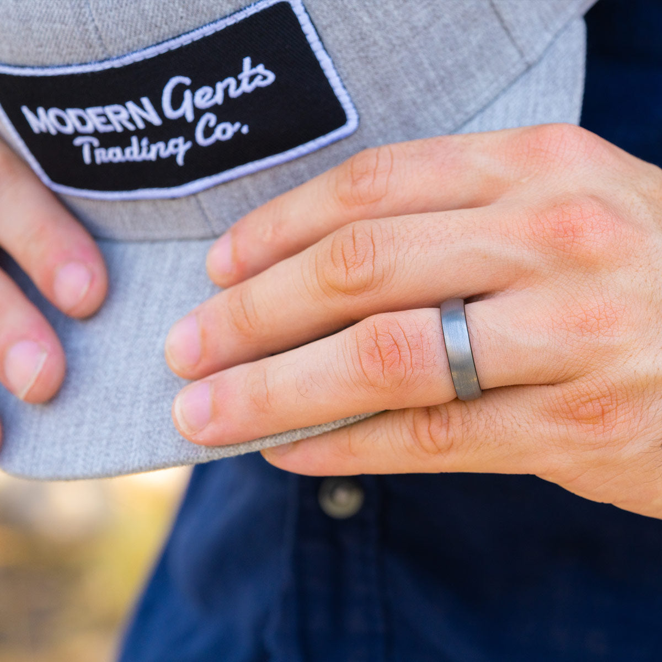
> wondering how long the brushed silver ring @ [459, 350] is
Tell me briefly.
2 centimetres.
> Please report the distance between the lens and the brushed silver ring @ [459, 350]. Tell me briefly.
It's 20 centimetres away.
